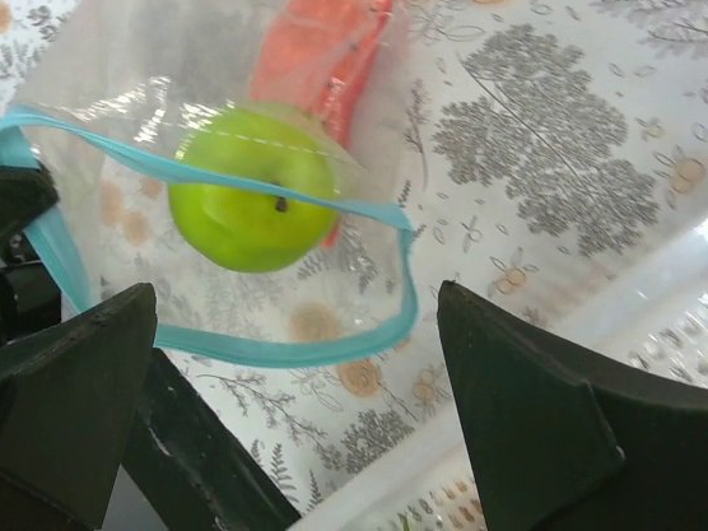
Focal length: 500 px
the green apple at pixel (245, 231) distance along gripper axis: 5.3 centimetres.
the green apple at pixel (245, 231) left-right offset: Left by 2.2 centimetres.
